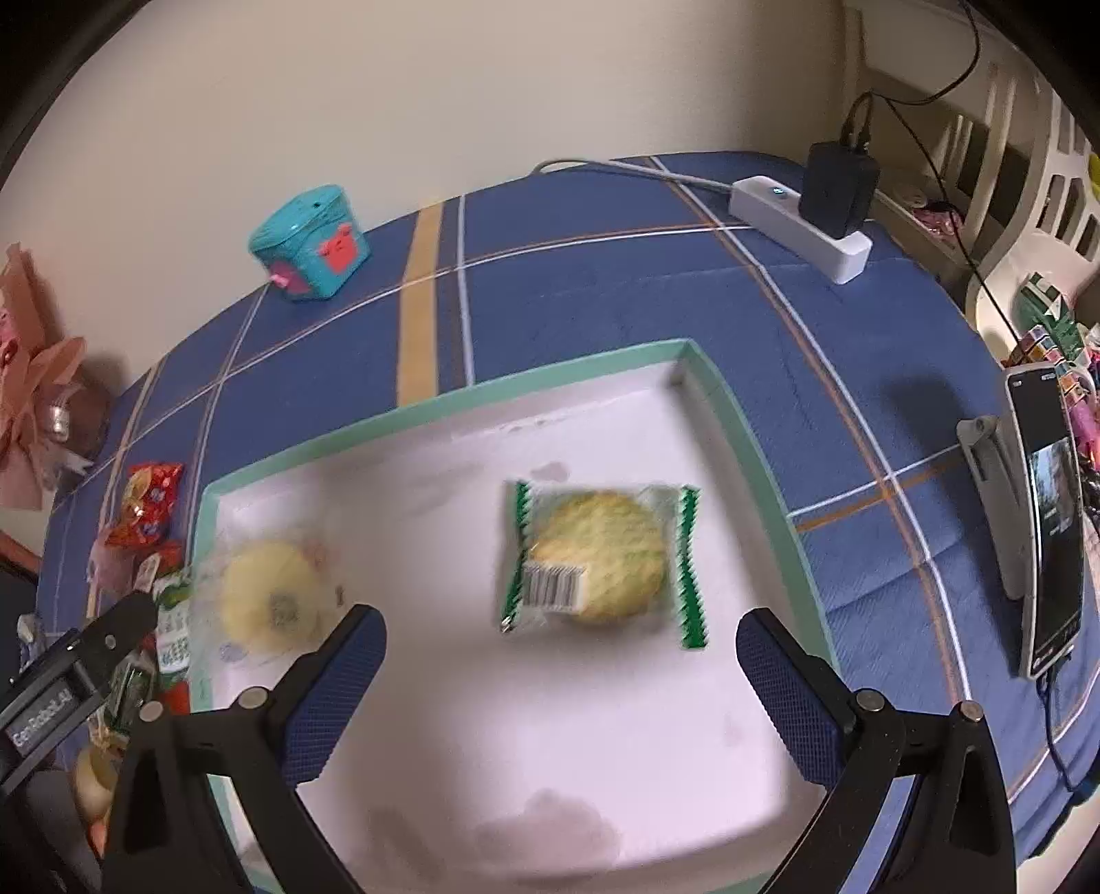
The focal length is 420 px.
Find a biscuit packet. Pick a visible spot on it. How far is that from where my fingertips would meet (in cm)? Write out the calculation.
Where the fingertips would meet: at (560, 600), depth: about 12.9 cm
Biscuit packet: at (601, 557), depth: about 15.0 cm
Ahead = object depth - fingertip depth = 15.0 - 12.9 = 2.1 cm
Right of the fingertips: about 1.5 cm
Down from the fingertips: about -1.0 cm
Distance = sqrt(ahead^2 + right^2 + down^2) = sqrt(2.1^2 + 1.5^2 + (-1.0)^2) = 2.8 cm
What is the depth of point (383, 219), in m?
0.351
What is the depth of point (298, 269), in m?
0.267
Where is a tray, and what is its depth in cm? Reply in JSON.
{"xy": [609, 758], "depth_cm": 13.7}
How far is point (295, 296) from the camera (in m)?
0.304
